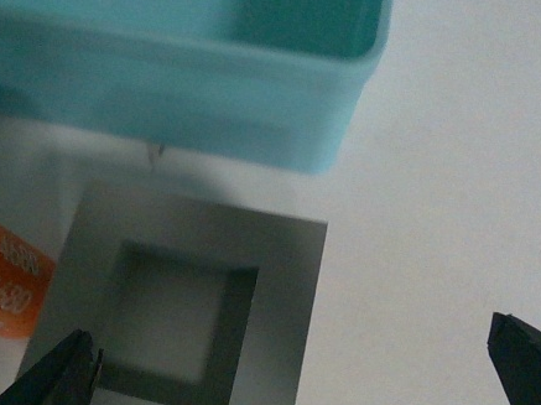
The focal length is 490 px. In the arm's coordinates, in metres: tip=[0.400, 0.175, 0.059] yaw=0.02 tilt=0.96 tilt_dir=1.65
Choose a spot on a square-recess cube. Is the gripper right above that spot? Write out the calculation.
Square-recess cube: at (275, 292)
Spot straight below the gripper: (271, 371)
Gap right in the picture ≈ 0.001 m
Gap up in the picture ≈ 0.024 m
Picture right, in the arm's axes = (cos(yaw), sin(yaw)) = (cos(0.02), sin(0.02)) = (1.000, 0.020)
Picture up, in the arm's axes = (-sin(yaw), cos(yaw)) = (-0.020, 1.000)
Move = gap right · picture right + gap up · picture up = 0.001 · (1.000, 0.020) + 0.024 · (-0.020, 1.000) = (0.001, 0.024) m
Target = tip + move = (0.400, 0.175) + (0.001, 0.024) = (0.401, 0.199) m
Length of the move = √(0.001² + 0.024²) = 0.024 m
Lined up (within 0.02 m)? 0.024 ≥ 0.02, so no
